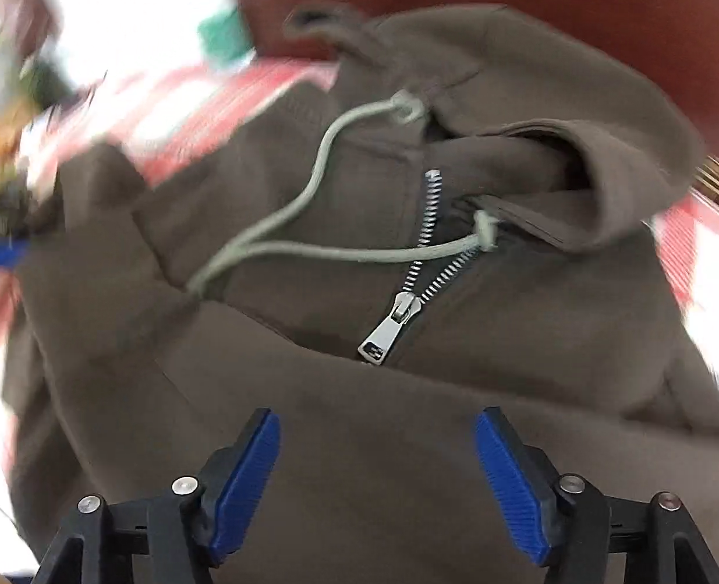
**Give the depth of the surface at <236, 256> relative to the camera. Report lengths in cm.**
19.4 cm

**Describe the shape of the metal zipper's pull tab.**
The pull tab is a flat, elongated piece that widens toward its free end, with a cutout near that end.

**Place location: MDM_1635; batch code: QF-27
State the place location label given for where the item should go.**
The place location is MDM_1635.

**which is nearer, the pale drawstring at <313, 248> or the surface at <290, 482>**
The surface at <290, 482>

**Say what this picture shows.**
A dark brown hooded garment with a partly open zipper and a light cord lies on a red and white patterned cloth, with two blue-padded gripper fingers in front of it.

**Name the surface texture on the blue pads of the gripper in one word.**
Ridged

